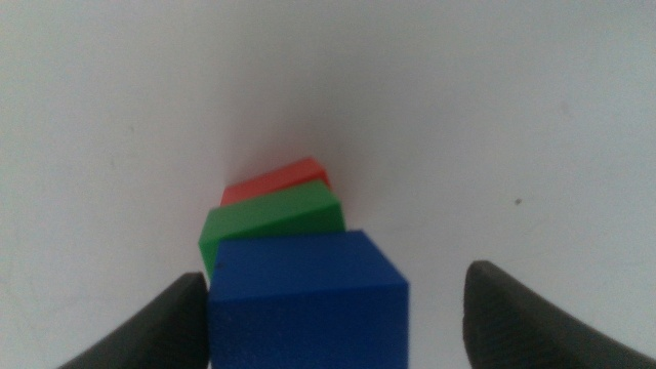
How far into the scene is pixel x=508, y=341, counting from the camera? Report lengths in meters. roughly 0.096 m
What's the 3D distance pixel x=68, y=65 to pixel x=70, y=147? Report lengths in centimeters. roughly 3.8 cm
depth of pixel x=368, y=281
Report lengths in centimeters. roughly 13.4 cm
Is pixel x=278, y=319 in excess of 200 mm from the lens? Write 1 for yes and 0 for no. 0
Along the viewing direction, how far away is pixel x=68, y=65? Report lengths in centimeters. roughly 21.8 cm
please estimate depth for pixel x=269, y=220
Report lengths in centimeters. roughly 16.7 cm
